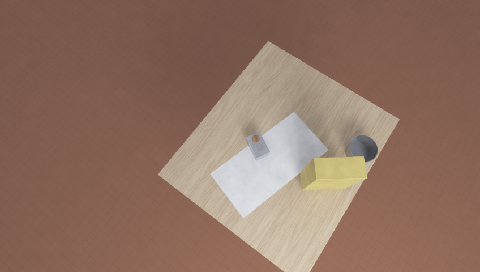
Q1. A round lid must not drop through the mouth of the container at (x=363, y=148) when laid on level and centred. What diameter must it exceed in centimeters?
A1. 10.2

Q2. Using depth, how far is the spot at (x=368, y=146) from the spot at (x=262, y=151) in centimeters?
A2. 42.1

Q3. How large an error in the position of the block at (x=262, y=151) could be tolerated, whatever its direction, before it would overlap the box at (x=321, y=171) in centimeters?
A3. 13.6

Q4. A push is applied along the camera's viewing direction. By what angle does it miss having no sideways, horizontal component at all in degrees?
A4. 19

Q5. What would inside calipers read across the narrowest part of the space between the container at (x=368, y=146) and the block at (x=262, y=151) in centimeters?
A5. 29.6

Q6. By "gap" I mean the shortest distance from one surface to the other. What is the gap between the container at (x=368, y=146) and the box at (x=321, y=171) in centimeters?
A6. 5.0

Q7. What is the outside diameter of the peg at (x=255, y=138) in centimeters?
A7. 2.9

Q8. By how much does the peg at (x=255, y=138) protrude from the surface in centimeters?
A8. 1.0

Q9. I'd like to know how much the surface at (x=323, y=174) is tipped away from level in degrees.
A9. 0

